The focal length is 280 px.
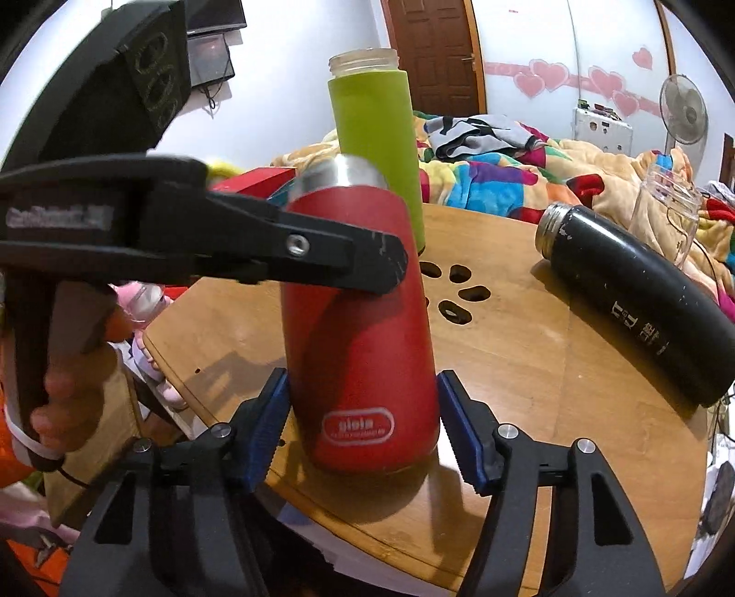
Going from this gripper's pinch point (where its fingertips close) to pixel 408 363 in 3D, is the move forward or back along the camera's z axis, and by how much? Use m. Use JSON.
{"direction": "back", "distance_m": 0.034}

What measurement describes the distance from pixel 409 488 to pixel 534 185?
20.88 inches

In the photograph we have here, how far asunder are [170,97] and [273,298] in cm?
18.3

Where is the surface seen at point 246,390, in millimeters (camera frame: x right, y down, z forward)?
(-76, 57, 173)

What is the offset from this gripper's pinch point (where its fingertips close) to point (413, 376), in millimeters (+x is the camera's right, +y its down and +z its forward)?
(17, -12, -34)

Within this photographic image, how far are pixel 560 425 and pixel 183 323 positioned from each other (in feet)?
1.02

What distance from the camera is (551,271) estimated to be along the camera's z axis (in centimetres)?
21.1

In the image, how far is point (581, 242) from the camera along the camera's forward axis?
0.518 feet

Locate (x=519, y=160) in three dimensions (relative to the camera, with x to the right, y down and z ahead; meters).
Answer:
(0.401, -0.365, 0.572)

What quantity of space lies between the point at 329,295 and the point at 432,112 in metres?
2.92

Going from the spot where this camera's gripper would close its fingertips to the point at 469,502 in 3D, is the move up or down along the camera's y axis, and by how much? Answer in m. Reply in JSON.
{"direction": "down", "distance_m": 0.056}

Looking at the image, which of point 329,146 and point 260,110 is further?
point 260,110

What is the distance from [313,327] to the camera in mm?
96

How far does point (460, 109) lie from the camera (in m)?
2.06

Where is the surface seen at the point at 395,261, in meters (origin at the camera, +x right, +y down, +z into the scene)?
(0.011, -0.014, 0.092)

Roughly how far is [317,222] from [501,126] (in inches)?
35.59

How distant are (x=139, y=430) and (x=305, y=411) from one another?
0.42 meters

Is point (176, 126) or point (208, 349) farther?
point (176, 126)

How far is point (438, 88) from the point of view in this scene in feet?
6.65

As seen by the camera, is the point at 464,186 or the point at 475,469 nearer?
the point at 475,469

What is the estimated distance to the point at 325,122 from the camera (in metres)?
1.71

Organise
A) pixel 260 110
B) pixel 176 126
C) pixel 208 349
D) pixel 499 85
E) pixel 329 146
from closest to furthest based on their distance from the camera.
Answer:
pixel 208 349 < pixel 329 146 < pixel 176 126 < pixel 260 110 < pixel 499 85

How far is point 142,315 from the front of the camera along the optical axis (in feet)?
1.12

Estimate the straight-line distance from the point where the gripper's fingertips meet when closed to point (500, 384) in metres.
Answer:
0.08

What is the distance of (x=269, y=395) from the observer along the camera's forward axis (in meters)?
0.10

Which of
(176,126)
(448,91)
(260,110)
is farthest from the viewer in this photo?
(448,91)

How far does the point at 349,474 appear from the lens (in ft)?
0.28
